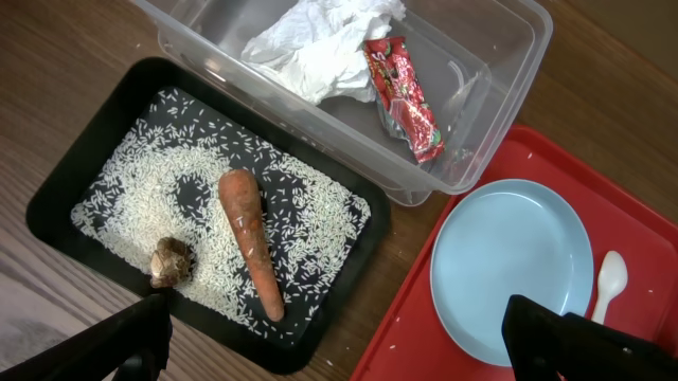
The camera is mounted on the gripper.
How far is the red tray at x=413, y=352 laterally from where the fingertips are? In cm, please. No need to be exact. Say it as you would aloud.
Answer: Right: seven centimetres.
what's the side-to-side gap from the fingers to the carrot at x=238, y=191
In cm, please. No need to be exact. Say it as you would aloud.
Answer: Left: nine centimetres.
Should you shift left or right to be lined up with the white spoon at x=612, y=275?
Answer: Right.
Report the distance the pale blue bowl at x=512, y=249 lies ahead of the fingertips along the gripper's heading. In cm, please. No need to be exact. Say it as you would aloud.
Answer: Twenty-three centimetres.
